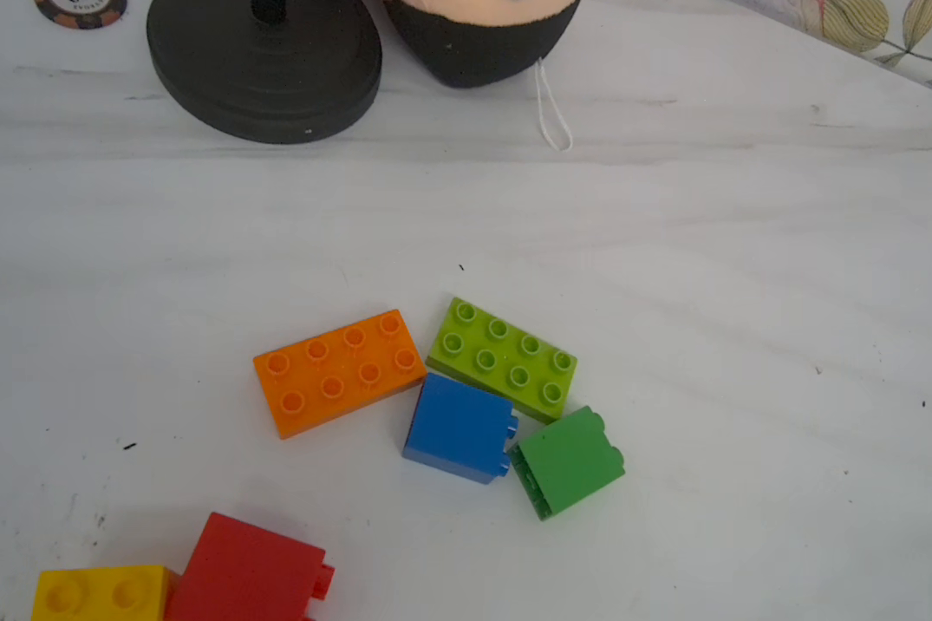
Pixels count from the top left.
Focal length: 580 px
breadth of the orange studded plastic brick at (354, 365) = 3.2 cm
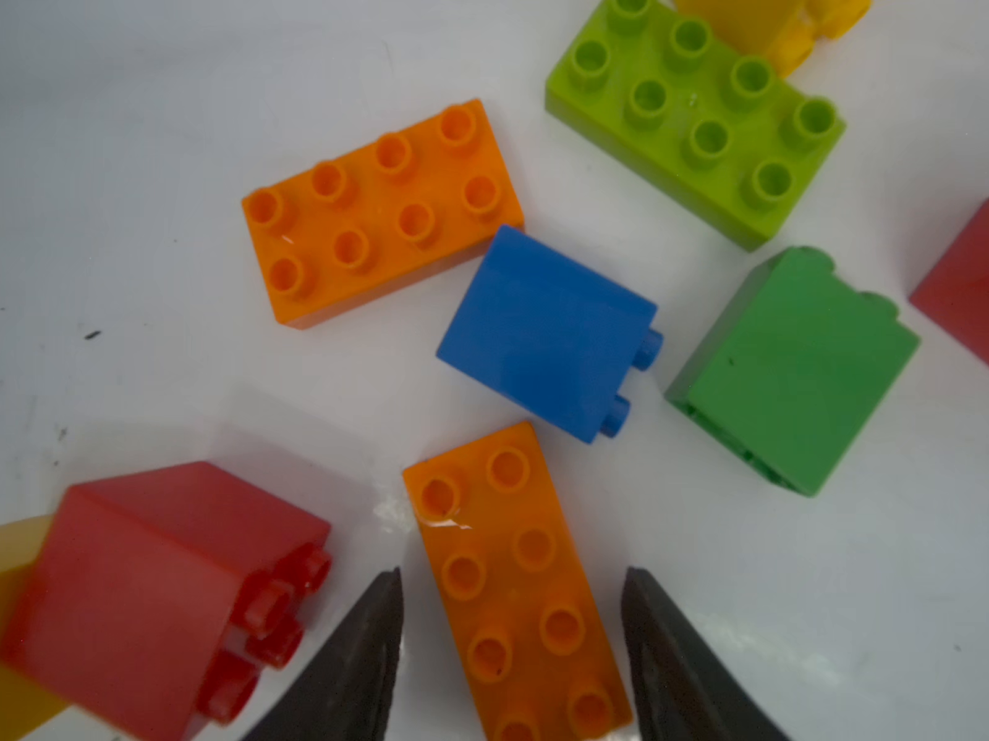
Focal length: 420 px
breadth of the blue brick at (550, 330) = 3.7 cm
